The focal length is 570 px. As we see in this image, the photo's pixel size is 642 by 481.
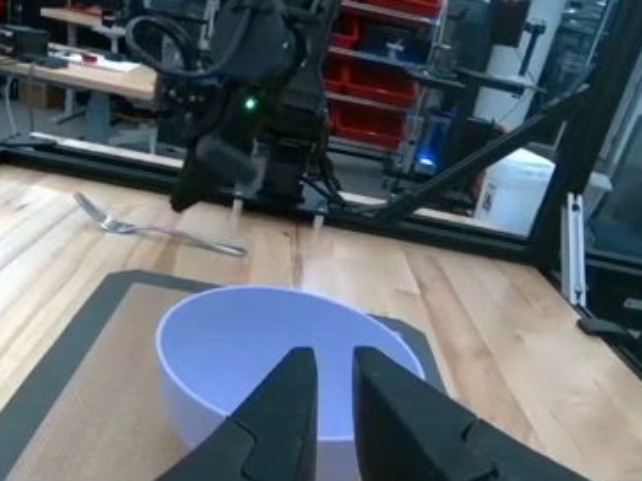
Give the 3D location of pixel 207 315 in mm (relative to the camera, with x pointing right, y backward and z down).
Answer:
(-71, -350, 47)

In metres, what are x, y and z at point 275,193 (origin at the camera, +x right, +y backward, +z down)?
(-0.062, -0.756, -0.060)

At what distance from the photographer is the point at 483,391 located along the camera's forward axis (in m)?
0.465

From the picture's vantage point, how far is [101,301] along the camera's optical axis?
462mm

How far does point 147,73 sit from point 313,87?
1652 millimetres

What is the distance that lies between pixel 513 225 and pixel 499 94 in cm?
300.2

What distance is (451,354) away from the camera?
511mm

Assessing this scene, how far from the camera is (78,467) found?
0.295 meters

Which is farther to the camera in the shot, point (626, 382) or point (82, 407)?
point (626, 382)

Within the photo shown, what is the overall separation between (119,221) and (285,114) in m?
0.236

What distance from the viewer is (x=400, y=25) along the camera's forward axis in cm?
360.0

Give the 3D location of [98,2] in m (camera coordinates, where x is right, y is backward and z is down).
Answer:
(-1.399, -3.588, -1.486)

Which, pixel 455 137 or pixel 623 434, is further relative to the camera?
pixel 455 137

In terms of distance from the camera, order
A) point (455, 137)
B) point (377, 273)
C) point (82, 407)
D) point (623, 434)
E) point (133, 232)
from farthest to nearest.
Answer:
point (455, 137)
point (377, 273)
point (133, 232)
point (623, 434)
point (82, 407)

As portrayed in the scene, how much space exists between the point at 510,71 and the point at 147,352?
3702 mm

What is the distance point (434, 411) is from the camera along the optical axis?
7.7 cm

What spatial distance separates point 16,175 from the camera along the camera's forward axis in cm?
68.8

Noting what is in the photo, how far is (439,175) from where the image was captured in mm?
778

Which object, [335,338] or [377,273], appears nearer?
[335,338]

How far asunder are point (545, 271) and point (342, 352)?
1.654 feet

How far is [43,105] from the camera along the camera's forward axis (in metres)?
3.426

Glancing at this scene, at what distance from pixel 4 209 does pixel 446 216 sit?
57.6 cm

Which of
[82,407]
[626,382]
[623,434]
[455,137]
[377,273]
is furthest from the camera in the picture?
[455,137]
